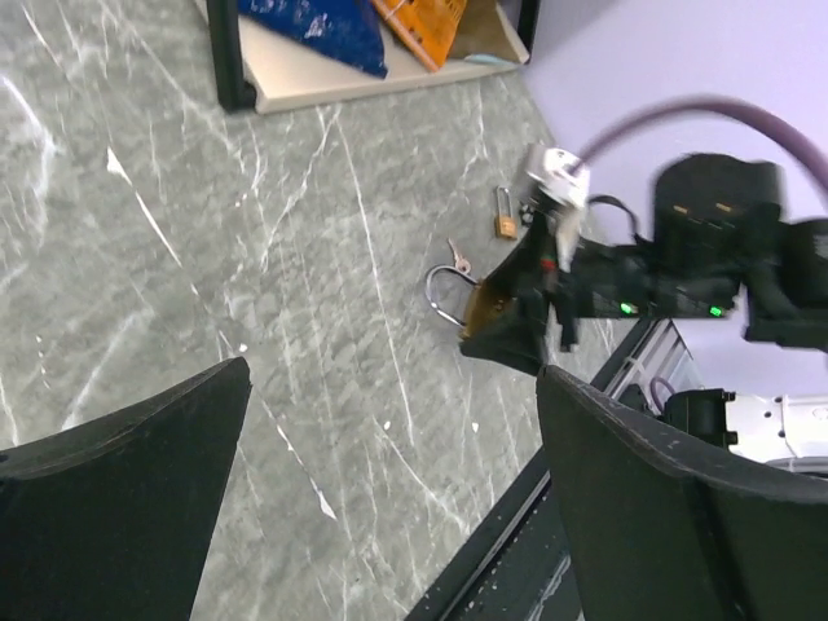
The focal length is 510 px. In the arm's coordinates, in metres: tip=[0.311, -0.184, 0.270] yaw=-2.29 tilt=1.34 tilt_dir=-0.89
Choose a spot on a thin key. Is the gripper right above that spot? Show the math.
Thin key: at (461, 264)
Going straight down, the gripper lands at: (180, 456)
Offset right in the picture ≈ 0.252 m
Offset up in the picture ≈ 0.229 m
Picture right, in the arm's axes = (cos(yaw), sin(yaw)) = (cos(-2.29), sin(-2.29)) = (-0.659, -0.752)
Picture up, in the arm's axes = (-sin(yaw), cos(yaw)) = (0.752, -0.659)
Move = offset right × picture right + offset up × picture up = 0.252 × (-0.659, -0.752) + 0.229 × (0.752, -0.659) = (0.006, -0.340) m
New position = tip + move = (0.311, -0.184) + (0.006, -0.340) = (0.317, -0.524) m
Length of the move = √(0.006² + (-0.340)²) = 0.340 m
Lined up (within 0.02 m)? 0.340 ≥ 0.02, so no
